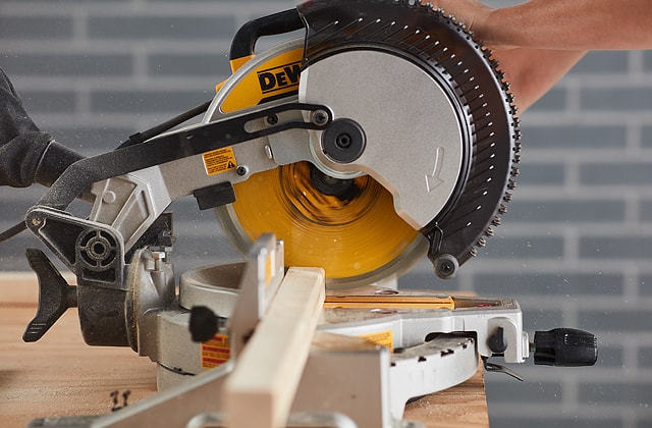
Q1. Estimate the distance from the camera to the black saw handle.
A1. About 154cm

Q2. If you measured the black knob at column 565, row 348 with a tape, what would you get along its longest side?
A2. About 7cm

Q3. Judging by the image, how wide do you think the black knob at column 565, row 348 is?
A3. About 4cm

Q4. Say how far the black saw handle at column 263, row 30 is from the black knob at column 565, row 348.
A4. About 49cm

